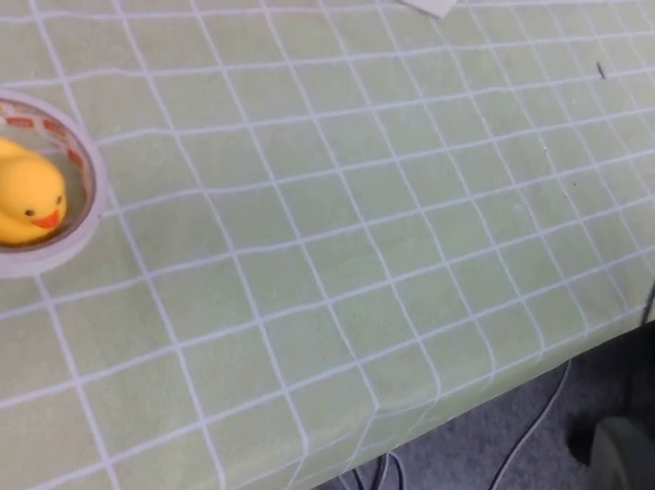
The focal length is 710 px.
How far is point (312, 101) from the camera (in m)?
0.46
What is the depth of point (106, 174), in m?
0.38
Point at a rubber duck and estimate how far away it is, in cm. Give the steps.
Location: (32, 187)
Endpoints: (33, 153), (33, 241)
Apparent size = 241 - 153 = 88 px
Real size ≈ 4.1 cm
Depth = focal length · real size / apparent size = 710 · 4.1 / 88 = 33.1 cm
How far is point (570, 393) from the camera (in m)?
1.34
